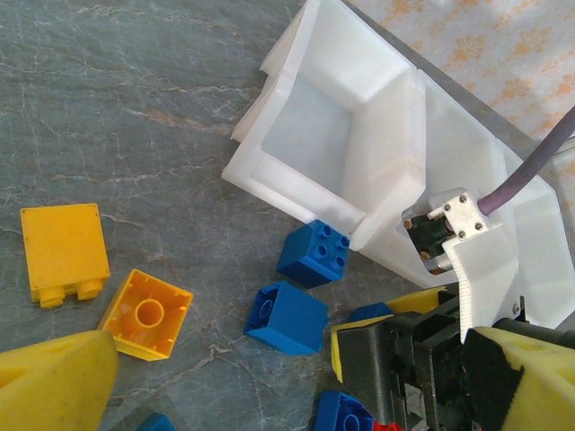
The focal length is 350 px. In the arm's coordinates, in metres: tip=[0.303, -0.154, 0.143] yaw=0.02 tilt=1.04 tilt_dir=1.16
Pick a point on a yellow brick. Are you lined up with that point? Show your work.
Yellow brick: pixel (63, 251)
Where the gripper would land, going straight down: (151, 368)
Gap right in the picture ~ -0.056 m
Gap up in the picture ~ 0.047 m
Picture right, in the arm's axes = (cos(yaw), sin(yaw)) = (cos(0.02), sin(0.02)) = (1.000, 0.020)
Picture up, in the arm's axes = (-sin(yaw), cos(yaw)) = (-0.020, 1.000)
Move = gap right * picture right + gap up * picture up = -0.056 * (1.000, 0.020) + 0.047 * (-0.020, 1.000) = (-0.057, 0.046) m
Goal = tip + move = (0.303, -0.154) + (-0.057, 0.046) = (0.246, -0.108) m
Length of the move = sqrt((-0.057)**2 + 0.046**2) = 0.073 m
Lined up (within 0.02 m)? 0.073 >= 0.02, so no
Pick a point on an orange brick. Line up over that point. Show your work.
Orange brick: pixel (146, 314)
Where the gripper would land, going straight down: (151, 368)
Gap right in the picture ~ -0.016 m
Gap up in the picture ~ 0.021 m
Picture right, in the arm's axes = (cos(yaw), sin(yaw)) = (cos(0.02), sin(0.02)) = (1.000, 0.020)
Picture up, in the arm's axes = (-sin(yaw), cos(yaw)) = (-0.020, 1.000)
Move = gap right * picture right + gap up * picture up = -0.016 * (1.000, 0.020) + 0.021 * (-0.020, 1.000) = (-0.016, 0.021) m
Goal = tip + move = (0.303, -0.154) + (-0.016, 0.021) = (0.287, -0.133) m
Length of the move = sqrt((-0.016)**2 + 0.021**2) = 0.026 m
Lined up before the move (within 0.02 m)? 0.026 >= 0.02, so no
